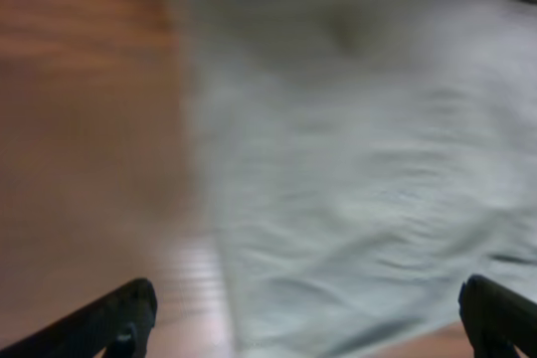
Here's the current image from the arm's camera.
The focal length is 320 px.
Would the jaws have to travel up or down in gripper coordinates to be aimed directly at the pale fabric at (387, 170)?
down
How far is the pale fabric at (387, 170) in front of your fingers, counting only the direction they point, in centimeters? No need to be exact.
15 cm
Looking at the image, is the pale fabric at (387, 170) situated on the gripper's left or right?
right
